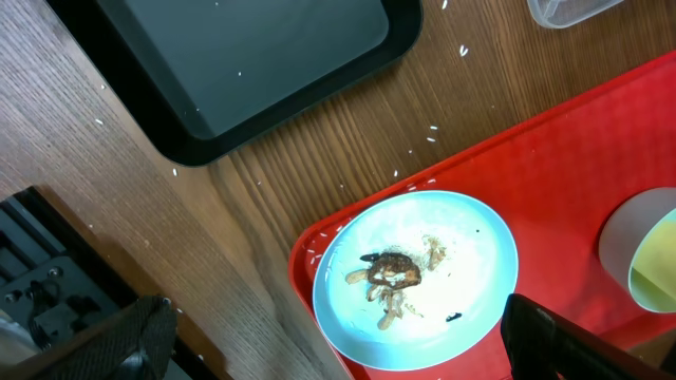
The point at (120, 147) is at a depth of 9.9 inches.
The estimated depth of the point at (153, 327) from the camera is 3.4 inches.
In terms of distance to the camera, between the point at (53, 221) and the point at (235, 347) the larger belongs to the point at (235, 347).
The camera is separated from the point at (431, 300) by 12.6 inches.
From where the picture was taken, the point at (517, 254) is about 11.8 inches away.
